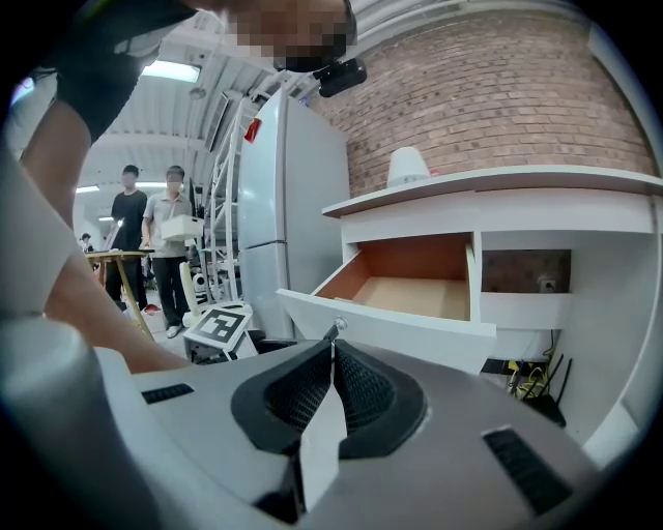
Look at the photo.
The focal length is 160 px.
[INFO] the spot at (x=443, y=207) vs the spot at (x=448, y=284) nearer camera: the spot at (x=443, y=207)
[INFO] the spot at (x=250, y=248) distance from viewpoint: 29.3 in
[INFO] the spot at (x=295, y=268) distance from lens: 25.0 in
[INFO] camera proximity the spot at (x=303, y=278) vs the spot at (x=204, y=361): the spot at (x=204, y=361)
